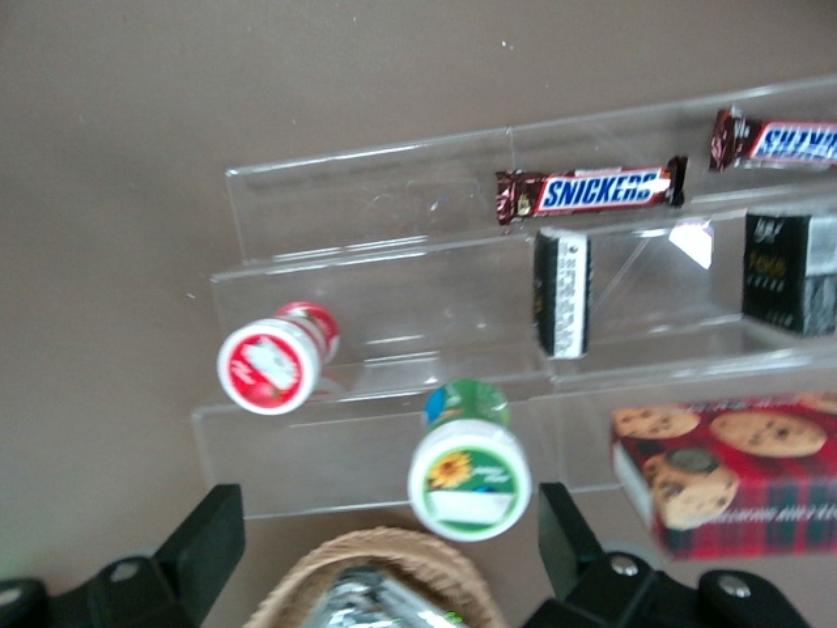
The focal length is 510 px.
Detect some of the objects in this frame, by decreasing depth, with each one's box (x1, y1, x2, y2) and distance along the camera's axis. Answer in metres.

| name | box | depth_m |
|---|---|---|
| wicker basket | [245, 527, 507, 628] | 0.456 |
| clear acrylic display stand | [194, 76, 837, 517] | 0.440 |
| Snickers candy bar | [496, 156, 688, 225] | 0.388 |
| Snickers candy bar | [710, 107, 837, 171] | 0.365 |
| small black box | [743, 209, 837, 336] | 0.296 |
| small black box | [534, 228, 591, 358] | 0.294 |
| red white bottle | [217, 301, 340, 415] | 0.285 |
| green white bottle | [408, 379, 532, 542] | 0.228 |
| red cookie box | [612, 392, 837, 559] | 0.225 |

